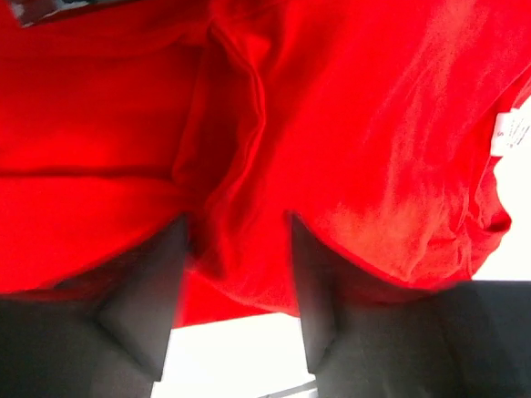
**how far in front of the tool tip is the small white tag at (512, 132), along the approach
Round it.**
8 cm

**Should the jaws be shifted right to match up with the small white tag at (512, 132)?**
yes

